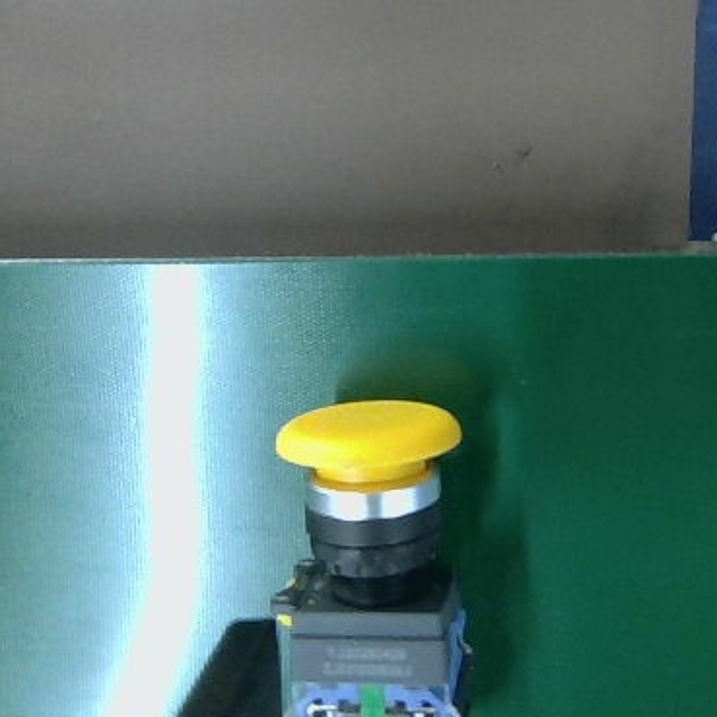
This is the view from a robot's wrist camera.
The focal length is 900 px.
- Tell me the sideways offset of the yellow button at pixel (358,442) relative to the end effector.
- Left 38 mm.
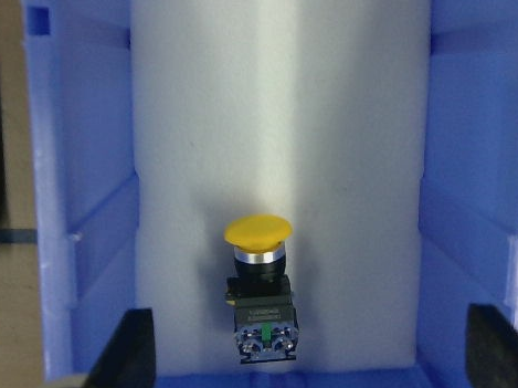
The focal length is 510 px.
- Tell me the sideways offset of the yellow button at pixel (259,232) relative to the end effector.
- Left 18 mm.
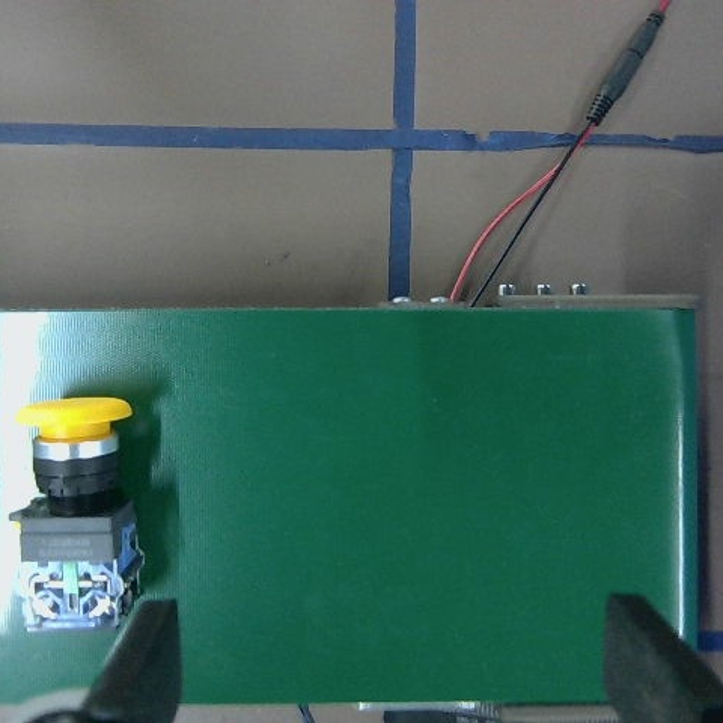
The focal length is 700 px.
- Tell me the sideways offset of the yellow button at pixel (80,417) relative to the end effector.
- Left 103 mm.
